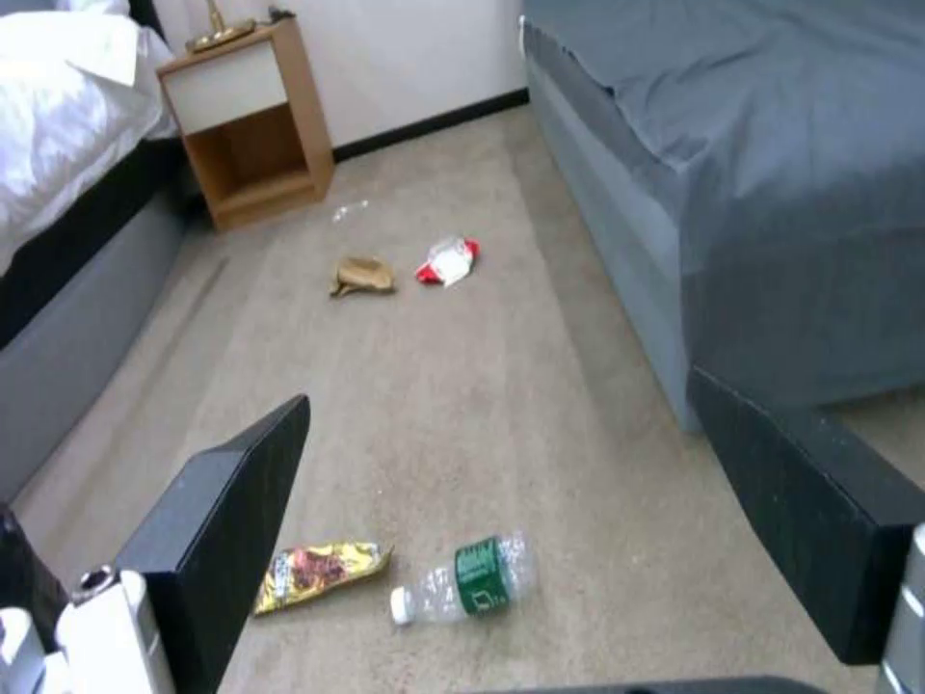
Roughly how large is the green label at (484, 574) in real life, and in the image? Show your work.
Actual span ≈ 5.1 cm
Endpoints: (457, 580), (500, 572)
Apparent span = √((500 - 457)² + (580 - 572)²) = 44 px
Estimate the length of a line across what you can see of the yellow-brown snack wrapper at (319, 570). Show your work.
Actual span ≈ 6.1 cm
Endpoints: (312, 547), (326, 591)
Apparent span = √((326 - 312)² + (591 - 547)²) = 46 px
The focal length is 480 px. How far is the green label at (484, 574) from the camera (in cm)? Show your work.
Depth = focal length · actual span / apparent span = 480 · 5.1 / 44 = 55.6 cm
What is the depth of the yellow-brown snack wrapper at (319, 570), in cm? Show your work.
Depth = focal length · actual span / apparent span = 480 · 6.1 / 46 = 63.7 cm
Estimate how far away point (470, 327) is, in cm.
98.7
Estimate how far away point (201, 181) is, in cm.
163.3
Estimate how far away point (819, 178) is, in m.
0.467
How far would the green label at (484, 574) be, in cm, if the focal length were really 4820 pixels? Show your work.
Depth = focal length · actual span / apparent span = 4820 · 5.1 / 44 = 558.7 cm
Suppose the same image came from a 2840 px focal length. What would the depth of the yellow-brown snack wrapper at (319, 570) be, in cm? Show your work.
Depth = focal length · actual span / apparent span = 2840 · 6.1 / 46 = 376.6 cm
